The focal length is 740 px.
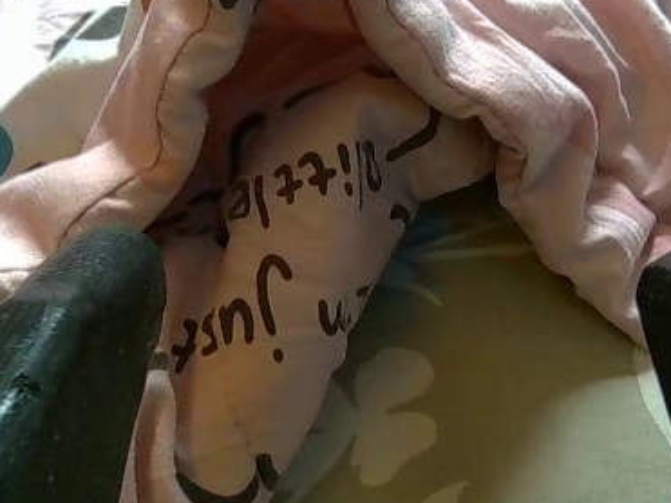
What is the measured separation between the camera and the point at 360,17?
0.17 m

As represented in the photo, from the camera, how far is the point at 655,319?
0.10 meters

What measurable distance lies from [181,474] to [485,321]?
10.3 cm

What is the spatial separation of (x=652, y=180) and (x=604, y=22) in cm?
5.2

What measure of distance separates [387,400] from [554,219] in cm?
7.2

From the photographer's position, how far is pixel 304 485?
0.20 meters

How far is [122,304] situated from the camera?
8.5 centimetres

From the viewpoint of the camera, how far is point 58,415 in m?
0.07

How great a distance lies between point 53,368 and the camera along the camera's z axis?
67 mm

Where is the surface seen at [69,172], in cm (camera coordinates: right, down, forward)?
(-6.9, -2.1, 19.0)

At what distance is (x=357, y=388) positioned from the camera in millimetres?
220

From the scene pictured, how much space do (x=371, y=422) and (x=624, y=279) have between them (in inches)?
3.37

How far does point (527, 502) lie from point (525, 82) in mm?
113

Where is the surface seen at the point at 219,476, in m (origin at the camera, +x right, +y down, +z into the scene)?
(-0.028, 0.054, 0.175)

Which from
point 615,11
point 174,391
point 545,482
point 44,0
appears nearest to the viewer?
point 174,391

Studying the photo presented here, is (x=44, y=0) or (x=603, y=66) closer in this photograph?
(x=603, y=66)

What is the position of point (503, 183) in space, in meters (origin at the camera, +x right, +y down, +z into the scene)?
(0.048, -0.019, 0.205)

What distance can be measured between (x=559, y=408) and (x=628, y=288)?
0.04 meters

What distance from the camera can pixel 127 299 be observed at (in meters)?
0.09

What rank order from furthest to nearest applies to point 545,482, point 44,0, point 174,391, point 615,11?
point 44,0, point 615,11, point 545,482, point 174,391

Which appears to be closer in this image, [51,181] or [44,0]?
[51,181]

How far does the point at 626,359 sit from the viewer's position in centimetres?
21.3
